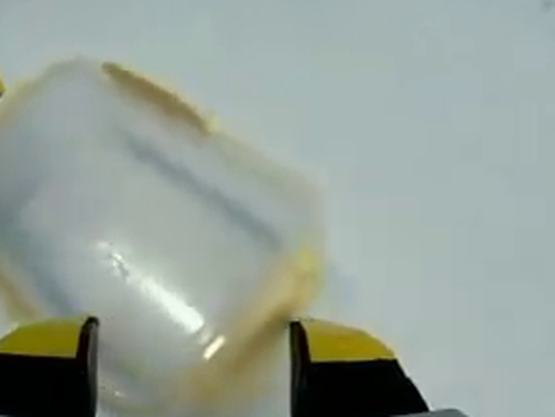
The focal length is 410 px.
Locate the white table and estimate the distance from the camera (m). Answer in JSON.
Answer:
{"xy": [483, 55], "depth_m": 0.275}

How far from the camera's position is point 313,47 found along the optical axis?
28.5cm

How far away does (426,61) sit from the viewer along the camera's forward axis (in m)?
0.27

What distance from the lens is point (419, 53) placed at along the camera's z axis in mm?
279

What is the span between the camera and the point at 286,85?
270 millimetres

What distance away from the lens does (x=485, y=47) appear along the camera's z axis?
27.9 centimetres

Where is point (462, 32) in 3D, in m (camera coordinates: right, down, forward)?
(0.155, -0.130, 0.288)

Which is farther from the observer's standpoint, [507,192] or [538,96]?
[538,96]

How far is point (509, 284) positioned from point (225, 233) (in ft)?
0.51

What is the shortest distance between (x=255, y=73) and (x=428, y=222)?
15.4 cm

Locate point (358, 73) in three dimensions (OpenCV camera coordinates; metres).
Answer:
(0.058, -0.090, 0.271)

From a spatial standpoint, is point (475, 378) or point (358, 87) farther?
point (358, 87)

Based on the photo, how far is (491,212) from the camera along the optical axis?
0.22 meters

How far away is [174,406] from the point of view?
17.1cm

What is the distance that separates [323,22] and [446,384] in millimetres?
263

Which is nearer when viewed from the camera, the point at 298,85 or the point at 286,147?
the point at 286,147

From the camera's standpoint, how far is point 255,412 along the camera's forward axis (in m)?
0.18

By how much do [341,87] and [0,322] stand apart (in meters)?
0.26
